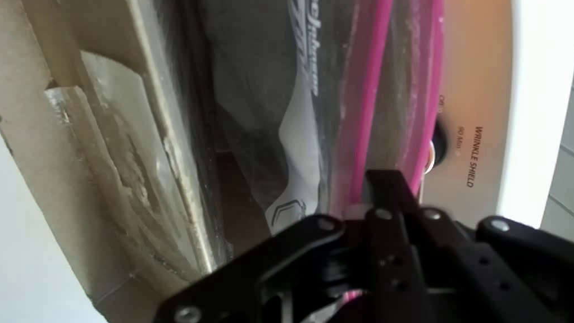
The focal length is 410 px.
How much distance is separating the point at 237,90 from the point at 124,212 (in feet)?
0.495

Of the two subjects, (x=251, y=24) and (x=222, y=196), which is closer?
(x=251, y=24)

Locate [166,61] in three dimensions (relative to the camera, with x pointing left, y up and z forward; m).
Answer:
(0.043, 0.036, 0.150)

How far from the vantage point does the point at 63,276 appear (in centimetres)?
44.5

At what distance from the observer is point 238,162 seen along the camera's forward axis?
14.76 inches

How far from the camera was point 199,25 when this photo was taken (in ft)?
1.108

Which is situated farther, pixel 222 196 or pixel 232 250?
pixel 222 196

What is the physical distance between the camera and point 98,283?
0.263m

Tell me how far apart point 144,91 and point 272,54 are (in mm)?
168

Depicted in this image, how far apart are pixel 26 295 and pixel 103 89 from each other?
37.9 centimetres

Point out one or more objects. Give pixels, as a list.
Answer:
- clear bag [310, 135]

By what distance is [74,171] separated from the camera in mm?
232

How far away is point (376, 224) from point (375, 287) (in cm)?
3.4

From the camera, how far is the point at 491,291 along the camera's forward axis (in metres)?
0.085

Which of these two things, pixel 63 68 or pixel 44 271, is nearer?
pixel 63 68

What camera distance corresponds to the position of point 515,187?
27.8 cm

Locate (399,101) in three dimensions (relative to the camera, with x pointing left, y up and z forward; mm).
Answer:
(-46, 24, 166)

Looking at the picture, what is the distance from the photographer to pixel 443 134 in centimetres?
28.9
